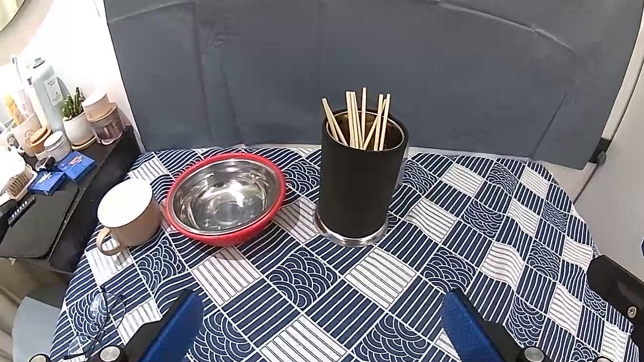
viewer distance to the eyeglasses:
33.2 centimetres.
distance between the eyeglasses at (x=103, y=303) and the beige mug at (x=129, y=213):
14.2 centimetres.
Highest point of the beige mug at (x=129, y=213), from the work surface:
6.8 centimetres.
